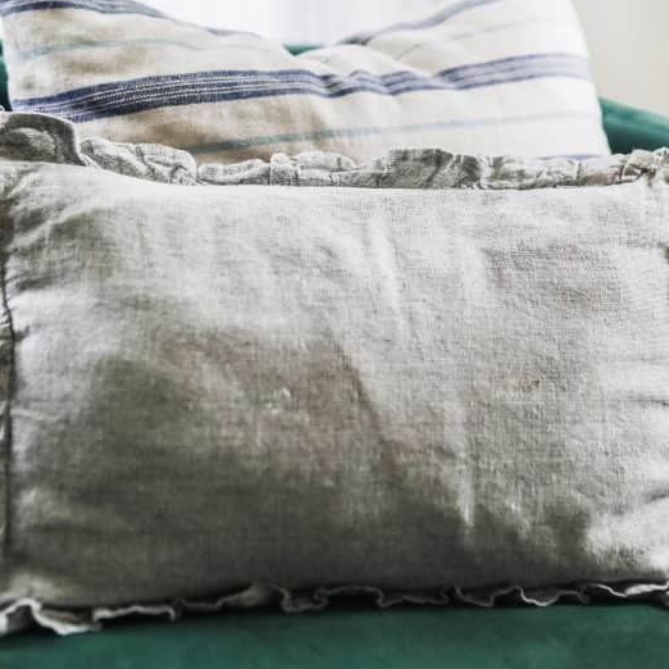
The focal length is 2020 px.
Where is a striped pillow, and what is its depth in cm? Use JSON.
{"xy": [317, 94], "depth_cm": 163.3}
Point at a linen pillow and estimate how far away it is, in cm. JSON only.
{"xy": [335, 377], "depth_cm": 139.3}
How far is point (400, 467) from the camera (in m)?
1.38
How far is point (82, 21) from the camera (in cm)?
161.0
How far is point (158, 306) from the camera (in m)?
1.40
